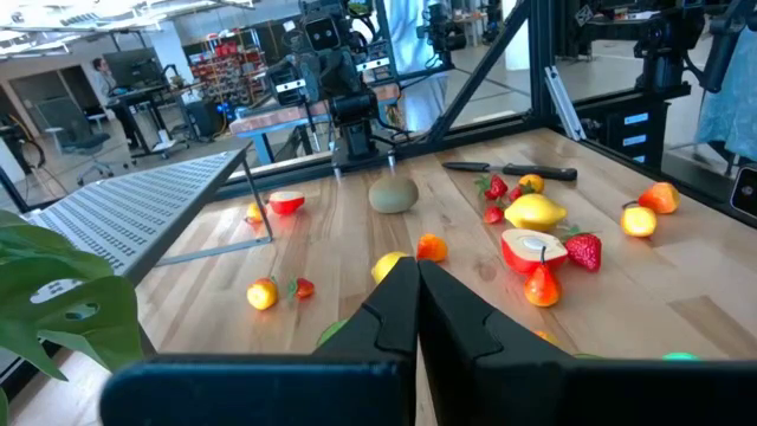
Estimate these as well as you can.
(1) In a sideways sweep starting at the far left edge of the camera view, does the gripper line up with the fruit seen at (x=535, y=213) after or before its current spot?
Solution: After.
(2) Were the fruit seen at (x=535, y=213) exchanged with an item placed at the very middle of the picture, in which direction, left or right, would the item be carried?
Solution: Right.
